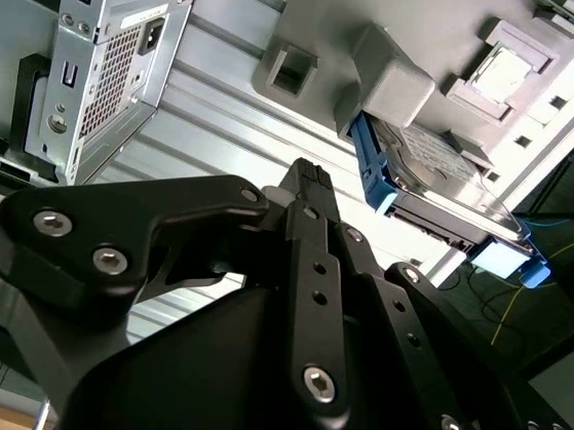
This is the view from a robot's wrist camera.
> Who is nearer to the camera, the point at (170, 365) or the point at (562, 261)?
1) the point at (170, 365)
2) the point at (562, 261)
1)
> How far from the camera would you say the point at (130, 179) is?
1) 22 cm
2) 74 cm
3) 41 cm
3)
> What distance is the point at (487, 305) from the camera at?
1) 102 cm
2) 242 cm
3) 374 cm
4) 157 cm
4)
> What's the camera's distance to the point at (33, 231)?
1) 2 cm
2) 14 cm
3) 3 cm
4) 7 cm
4)
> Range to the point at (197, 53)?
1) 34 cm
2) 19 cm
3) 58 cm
1)
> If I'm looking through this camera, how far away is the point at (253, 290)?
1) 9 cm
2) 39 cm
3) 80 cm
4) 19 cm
1)
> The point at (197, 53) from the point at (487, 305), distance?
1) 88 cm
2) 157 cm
2)
